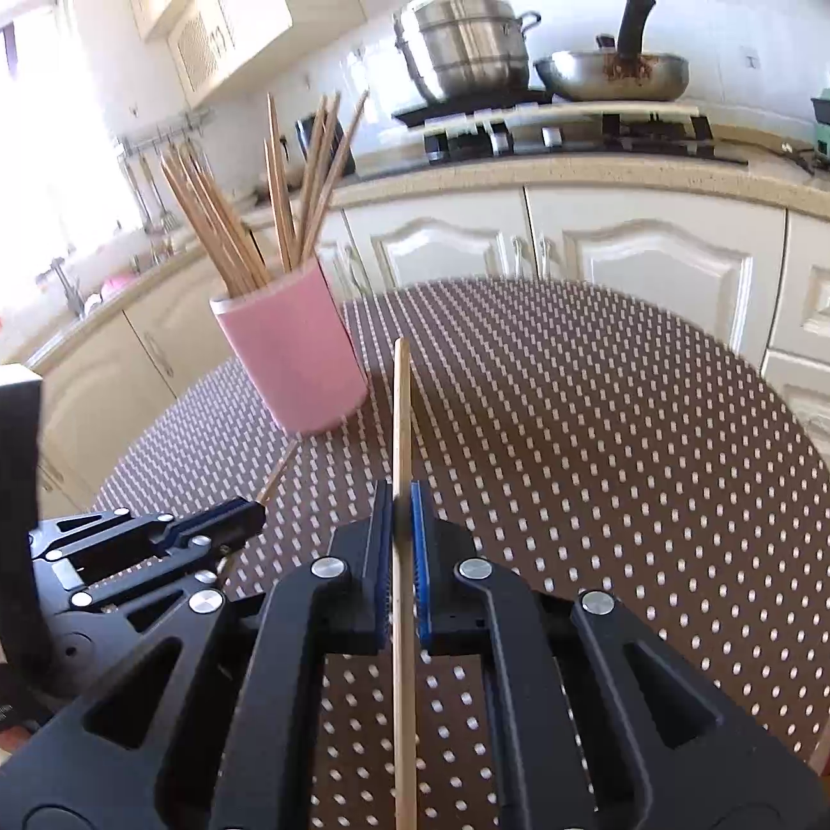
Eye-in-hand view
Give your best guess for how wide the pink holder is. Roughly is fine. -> About 8 centimetres.
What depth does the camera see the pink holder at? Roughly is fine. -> About 24 centimetres.
